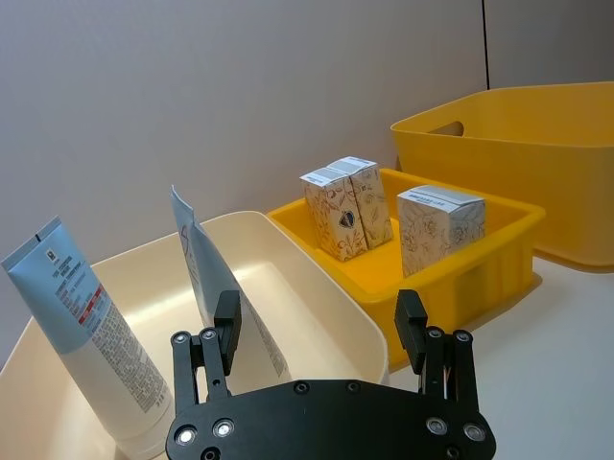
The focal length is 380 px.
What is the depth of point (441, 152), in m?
0.42
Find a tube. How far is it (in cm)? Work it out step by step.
Position in the image: (111, 369)
Opposite edges: (64, 363), (126, 323)
Apparent size = sqrt((126 - 64)^2 + (363 - 323)^2) = 74 px
Actual size ≈ 4.7 cm
Depth = focal length * actual size / apparent size = 380 * 4.7 / 74 = 24.1 cm
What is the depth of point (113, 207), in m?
0.43
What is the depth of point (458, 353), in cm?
14.7
